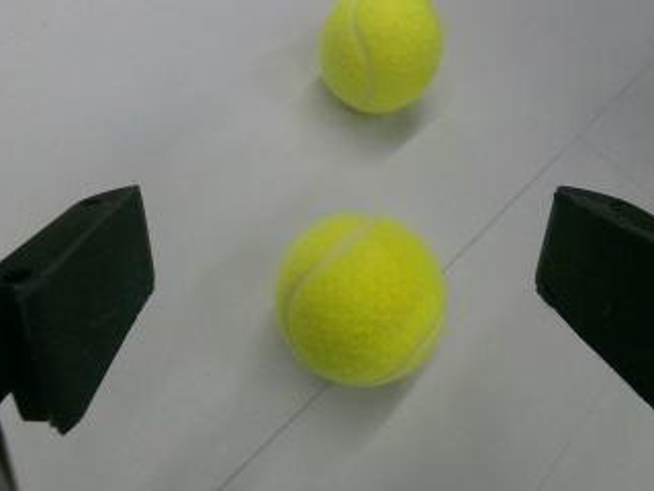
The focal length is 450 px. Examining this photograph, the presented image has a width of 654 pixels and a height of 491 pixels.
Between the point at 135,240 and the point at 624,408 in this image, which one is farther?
the point at 624,408

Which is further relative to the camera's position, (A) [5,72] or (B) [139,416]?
(A) [5,72]

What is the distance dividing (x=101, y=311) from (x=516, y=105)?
287 mm

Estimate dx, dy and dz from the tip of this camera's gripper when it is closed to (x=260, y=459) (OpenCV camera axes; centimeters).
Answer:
(-2.9, 9.0, 6.7)

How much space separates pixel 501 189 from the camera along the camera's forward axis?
0.258m

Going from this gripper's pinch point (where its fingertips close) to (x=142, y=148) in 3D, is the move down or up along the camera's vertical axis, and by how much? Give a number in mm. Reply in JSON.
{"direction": "up", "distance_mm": 46}

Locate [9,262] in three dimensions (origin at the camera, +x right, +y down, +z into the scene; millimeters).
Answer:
(-48, 3, 66)

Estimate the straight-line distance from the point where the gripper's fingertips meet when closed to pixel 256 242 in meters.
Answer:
0.114

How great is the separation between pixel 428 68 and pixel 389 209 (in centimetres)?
7.5

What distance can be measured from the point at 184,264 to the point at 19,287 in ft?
0.480

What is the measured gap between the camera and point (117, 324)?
0.267 ft

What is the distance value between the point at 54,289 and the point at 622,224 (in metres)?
0.092

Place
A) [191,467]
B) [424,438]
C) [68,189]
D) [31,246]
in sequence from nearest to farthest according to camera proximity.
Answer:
1. [31,246]
2. [191,467]
3. [424,438]
4. [68,189]

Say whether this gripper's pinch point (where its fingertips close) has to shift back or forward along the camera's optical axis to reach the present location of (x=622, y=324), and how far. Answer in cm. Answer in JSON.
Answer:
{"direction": "back", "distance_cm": 3.2}

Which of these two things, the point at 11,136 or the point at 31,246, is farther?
the point at 11,136

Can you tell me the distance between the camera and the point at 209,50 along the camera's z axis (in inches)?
10.50

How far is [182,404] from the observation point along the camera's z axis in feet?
0.587

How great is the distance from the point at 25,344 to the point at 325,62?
0.692ft

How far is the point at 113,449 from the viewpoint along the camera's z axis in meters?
0.168

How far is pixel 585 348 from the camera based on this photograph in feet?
0.730

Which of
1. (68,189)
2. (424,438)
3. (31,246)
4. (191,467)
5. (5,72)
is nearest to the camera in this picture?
(31,246)

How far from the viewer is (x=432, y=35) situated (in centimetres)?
22.3

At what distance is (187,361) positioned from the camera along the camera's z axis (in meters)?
0.186

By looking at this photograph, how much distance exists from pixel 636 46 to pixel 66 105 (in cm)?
39.9

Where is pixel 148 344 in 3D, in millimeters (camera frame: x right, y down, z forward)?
(-76, 42, 187)

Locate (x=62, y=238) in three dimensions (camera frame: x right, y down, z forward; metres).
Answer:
(-0.044, -0.001, 0.072)

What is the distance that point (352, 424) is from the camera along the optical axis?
18.7 centimetres
